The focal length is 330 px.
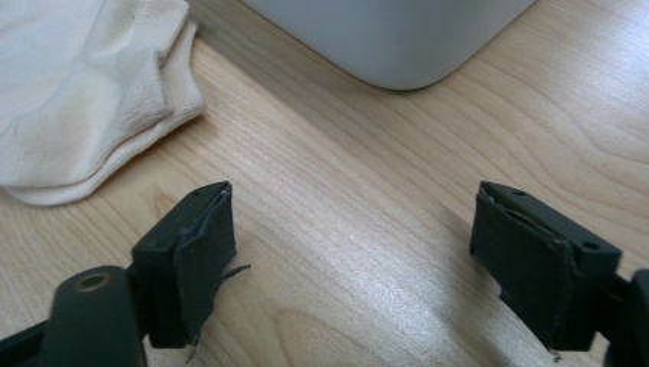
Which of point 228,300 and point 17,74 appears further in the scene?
point 17,74

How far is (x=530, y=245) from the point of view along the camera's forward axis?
68mm

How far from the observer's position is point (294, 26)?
0.143m

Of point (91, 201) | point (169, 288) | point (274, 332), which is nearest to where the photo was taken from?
point (169, 288)

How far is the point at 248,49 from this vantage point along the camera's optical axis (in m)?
0.151

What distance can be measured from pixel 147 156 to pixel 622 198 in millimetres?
169

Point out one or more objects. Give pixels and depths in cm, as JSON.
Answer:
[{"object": "box", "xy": [398, 38], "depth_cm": 10.9}]

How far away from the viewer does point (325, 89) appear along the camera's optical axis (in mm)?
138

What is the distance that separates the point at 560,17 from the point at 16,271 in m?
0.242

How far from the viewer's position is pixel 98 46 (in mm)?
134

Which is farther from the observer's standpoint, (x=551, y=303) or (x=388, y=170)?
(x=388, y=170)

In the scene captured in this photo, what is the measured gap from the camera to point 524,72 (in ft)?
0.465

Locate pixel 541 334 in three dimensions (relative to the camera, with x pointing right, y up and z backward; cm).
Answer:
(4.4, -3.0, -6.6)

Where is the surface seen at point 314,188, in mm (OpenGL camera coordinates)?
(-3, -2, -116)

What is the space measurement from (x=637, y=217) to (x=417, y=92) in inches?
3.40

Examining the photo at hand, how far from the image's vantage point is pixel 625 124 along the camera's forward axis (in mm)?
128

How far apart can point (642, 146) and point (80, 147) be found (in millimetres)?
205

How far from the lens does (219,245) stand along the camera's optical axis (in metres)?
0.080
